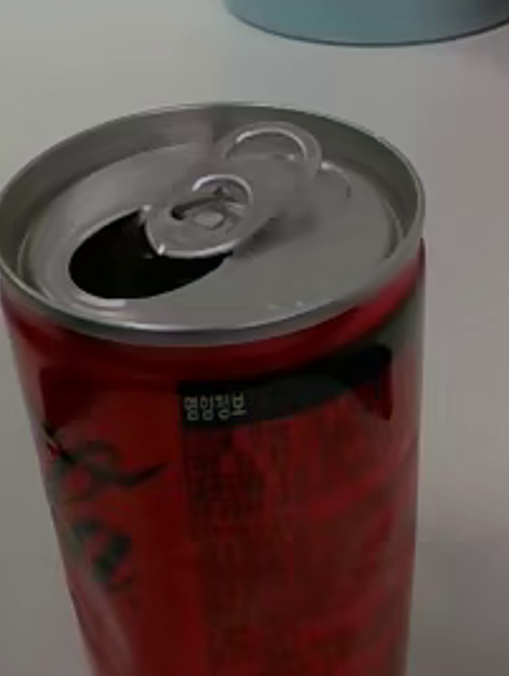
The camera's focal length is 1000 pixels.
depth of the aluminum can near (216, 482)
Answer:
Around 4.4 inches
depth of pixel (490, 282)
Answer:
Around 10.9 inches
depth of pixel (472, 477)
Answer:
Around 8.7 inches
